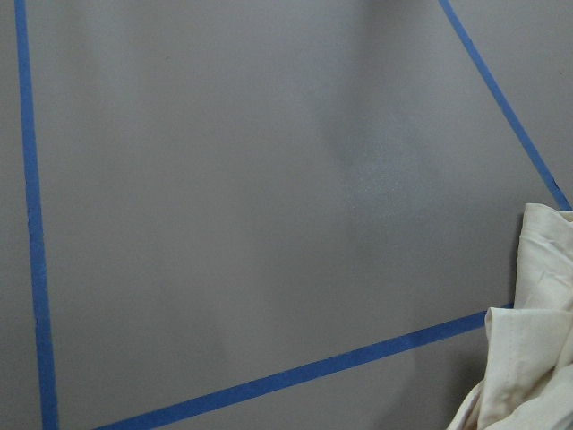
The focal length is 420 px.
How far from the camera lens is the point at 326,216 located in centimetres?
31.8

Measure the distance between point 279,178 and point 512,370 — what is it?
0.204 metres

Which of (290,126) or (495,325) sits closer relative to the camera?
(495,325)

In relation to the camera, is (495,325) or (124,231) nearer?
(495,325)

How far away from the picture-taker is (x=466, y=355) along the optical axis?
0.934 feet

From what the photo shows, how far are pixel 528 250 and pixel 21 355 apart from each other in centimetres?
35.8

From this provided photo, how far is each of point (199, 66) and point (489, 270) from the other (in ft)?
0.954

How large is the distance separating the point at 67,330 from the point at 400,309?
0.744ft

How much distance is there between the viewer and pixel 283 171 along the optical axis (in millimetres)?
331

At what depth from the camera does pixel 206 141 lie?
0.337m

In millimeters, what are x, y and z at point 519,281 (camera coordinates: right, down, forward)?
(169, 47, 303)

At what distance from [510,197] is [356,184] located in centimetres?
12.5

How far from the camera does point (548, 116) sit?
36.9 cm

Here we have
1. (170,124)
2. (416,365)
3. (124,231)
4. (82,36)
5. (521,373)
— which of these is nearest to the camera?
(521,373)

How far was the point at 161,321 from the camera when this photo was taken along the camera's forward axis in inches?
11.08

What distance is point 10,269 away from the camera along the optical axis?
0.949ft

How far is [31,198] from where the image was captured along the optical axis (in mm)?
310

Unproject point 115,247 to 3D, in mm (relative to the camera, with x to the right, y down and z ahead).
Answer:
(-123, 22, 299)

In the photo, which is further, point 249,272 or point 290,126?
point 290,126

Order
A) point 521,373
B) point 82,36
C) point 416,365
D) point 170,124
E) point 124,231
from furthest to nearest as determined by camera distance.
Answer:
point 82,36 > point 170,124 > point 124,231 > point 416,365 > point 521,373

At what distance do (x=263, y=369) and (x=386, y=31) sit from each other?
0.321 meters

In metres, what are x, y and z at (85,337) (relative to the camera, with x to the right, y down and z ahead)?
(-0.133, 0.079, 0.275)

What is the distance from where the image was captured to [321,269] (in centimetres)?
30.2
